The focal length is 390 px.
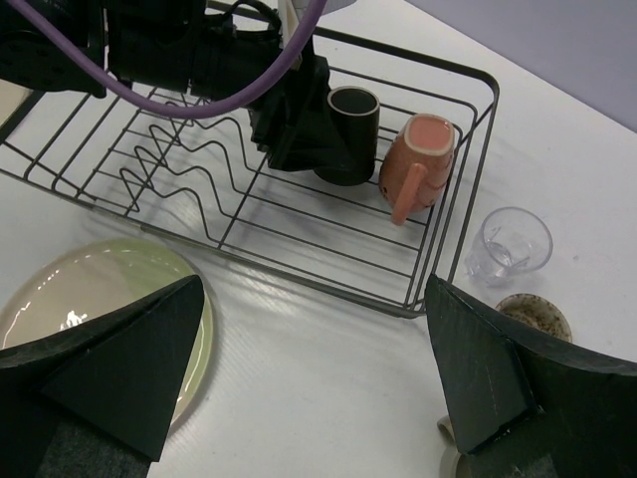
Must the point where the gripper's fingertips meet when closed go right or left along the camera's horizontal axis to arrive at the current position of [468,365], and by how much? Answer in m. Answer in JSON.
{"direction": "right", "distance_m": 0.043}

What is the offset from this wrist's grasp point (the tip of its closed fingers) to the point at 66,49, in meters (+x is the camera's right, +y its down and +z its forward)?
(-0.145, -0.127, 0.075)

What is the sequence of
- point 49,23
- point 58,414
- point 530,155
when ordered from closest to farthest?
point 58,414, point 49,23, point 530,155

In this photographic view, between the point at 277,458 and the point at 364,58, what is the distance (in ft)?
1.594

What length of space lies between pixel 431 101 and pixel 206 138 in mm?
287

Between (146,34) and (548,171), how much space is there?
437 mm

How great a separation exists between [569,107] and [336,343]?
1.393ft

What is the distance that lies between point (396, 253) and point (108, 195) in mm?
328

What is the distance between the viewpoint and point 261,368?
14.53 inches

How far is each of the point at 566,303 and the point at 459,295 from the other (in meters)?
0.351

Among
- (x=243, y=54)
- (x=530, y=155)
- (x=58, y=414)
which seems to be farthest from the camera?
(x=530, y=155)

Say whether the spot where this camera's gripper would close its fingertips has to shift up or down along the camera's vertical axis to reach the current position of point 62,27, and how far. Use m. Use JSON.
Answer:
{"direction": "up", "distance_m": 0.143}

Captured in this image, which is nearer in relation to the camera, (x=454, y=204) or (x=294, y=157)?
(x=294, y=157)

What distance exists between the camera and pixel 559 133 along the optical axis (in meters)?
0.484

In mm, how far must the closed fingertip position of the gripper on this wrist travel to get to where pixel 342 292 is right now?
198

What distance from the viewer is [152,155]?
1.495 feet

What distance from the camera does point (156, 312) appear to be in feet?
0.363

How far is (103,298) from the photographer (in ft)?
1.278

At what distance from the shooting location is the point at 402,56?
387 millimetres

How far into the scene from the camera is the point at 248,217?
0.430 metres

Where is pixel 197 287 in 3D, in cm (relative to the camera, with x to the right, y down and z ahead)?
(-4.8, 1.9, 14.5)

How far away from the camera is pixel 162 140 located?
468 millimetres

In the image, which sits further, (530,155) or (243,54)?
(530,155)

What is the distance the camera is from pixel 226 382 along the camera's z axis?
364mm

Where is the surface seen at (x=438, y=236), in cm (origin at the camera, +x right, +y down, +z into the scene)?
(12.2, -0.1, 42.7)

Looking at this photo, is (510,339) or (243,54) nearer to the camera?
(510,339)

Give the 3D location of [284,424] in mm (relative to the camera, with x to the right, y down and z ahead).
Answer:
(-38, 168, 350)
